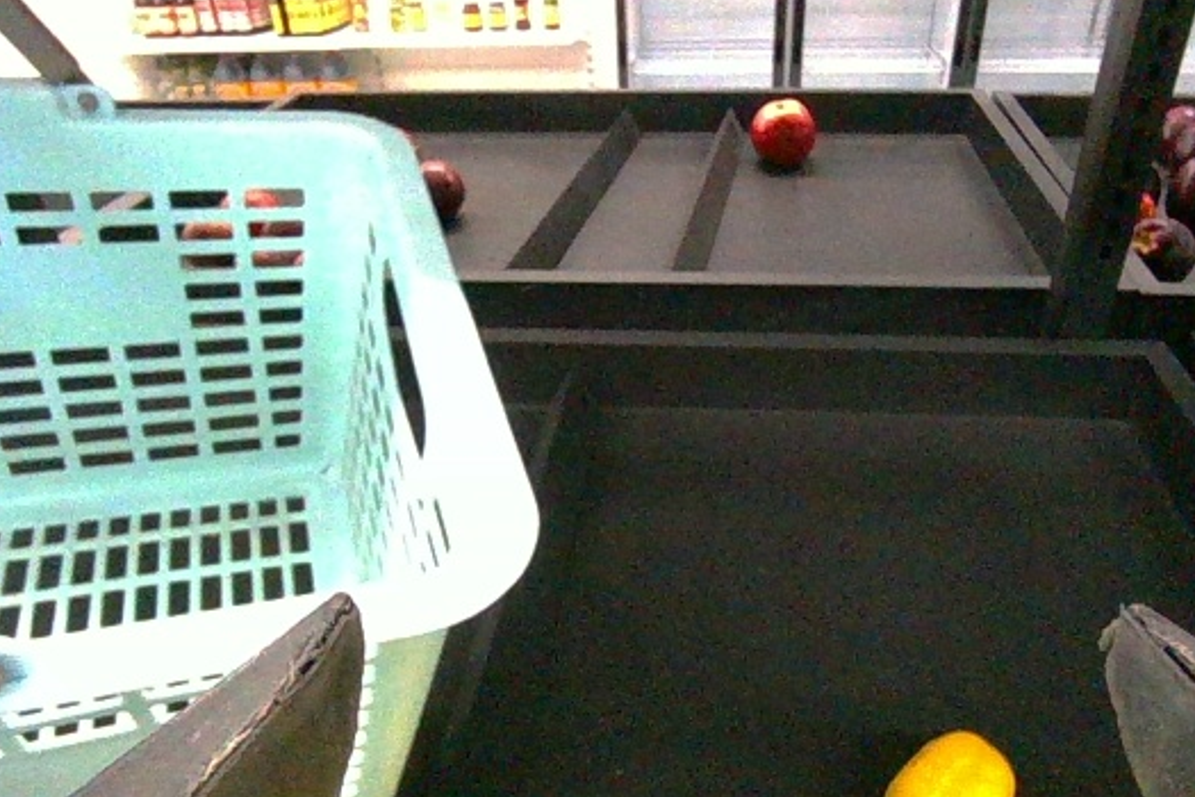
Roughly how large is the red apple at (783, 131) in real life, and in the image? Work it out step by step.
True size ≈ 10.9 cm
Endpoints: (783, 99), (783, 174)
Apparent size = 174 − 99 = 75 px
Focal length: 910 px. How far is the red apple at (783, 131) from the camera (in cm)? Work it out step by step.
Depth = focal length × true size ÷ apparent size = 910 × 10.9 ÷ 75 = 132.3 cm
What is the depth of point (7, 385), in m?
0.433
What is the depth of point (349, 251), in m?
0.419
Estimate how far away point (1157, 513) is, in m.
0.746
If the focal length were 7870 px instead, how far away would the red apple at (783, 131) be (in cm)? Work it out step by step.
Depth = focal length × true size ÷ apparent size = 7870 × 10.9 ÷ 75 = 1143.8 cm
